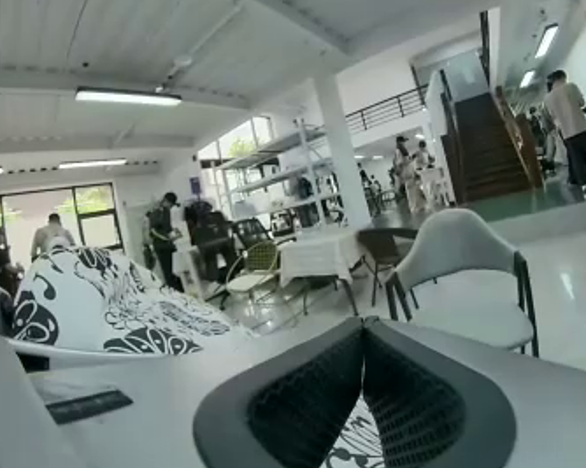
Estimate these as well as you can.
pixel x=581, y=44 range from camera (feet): 5.2
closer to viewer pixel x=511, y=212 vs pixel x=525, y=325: pixel x=525, y=325
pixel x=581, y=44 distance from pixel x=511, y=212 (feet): 9.1
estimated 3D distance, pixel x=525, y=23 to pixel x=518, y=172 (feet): 8.1
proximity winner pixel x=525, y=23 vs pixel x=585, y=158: pixel x=585, y=158
